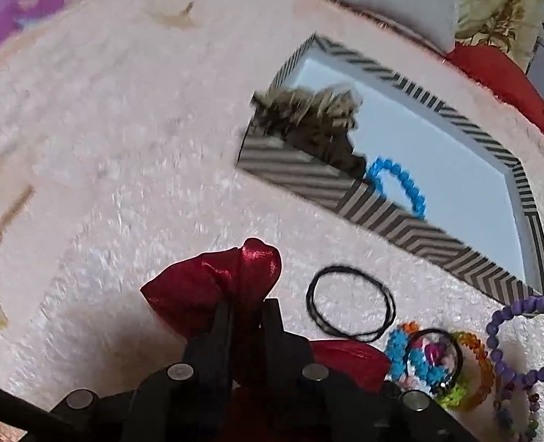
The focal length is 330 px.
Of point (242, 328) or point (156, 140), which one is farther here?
point (156, 140)

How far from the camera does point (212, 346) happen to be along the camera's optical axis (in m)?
0.093

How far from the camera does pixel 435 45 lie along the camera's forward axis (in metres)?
0.774

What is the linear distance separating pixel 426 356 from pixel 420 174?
7.06 inches

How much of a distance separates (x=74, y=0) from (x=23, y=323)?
1.509 feet

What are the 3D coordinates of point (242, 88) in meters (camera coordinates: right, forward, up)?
(-0.027, 0.294, 0.127)

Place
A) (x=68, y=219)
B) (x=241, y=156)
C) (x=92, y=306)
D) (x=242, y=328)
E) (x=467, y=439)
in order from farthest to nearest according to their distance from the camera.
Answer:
(x=241, y=156) > (x=68, y=219) > (x=92, y=306) > (x=242, y=328) > (x=467, y=439)

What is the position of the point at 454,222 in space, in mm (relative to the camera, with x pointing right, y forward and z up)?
(177, 281, -1)

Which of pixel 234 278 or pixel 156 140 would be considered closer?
pixel 234 278

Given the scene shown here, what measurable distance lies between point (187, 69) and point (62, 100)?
0.125 metres

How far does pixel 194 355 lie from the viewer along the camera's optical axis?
0.089 meters

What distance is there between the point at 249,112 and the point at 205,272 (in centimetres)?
19.1

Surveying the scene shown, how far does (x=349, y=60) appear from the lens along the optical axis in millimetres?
352

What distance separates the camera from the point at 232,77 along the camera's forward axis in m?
0.301

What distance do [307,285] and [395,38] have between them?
0.604 meters

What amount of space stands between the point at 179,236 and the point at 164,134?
9.0cm

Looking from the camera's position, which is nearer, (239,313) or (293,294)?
(239,313)

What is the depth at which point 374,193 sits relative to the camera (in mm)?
208

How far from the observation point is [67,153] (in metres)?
0.197

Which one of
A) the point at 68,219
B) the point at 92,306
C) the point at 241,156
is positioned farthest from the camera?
the point at 241,156

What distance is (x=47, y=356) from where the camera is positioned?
127 millimetres

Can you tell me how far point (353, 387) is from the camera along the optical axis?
0.074 m

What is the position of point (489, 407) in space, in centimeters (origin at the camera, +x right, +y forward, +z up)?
(17.5, 18.4, -14.5)
